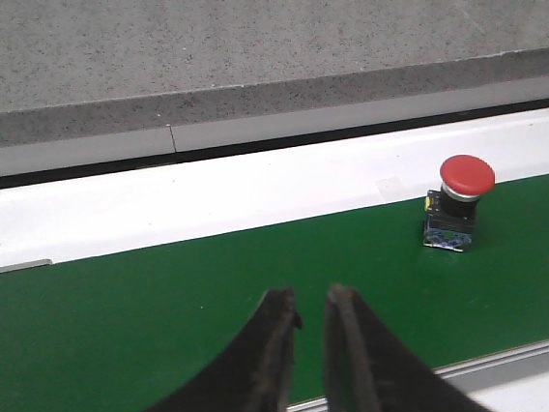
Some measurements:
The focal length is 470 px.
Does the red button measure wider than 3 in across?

No

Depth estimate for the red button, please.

Approximately 13.3 in.

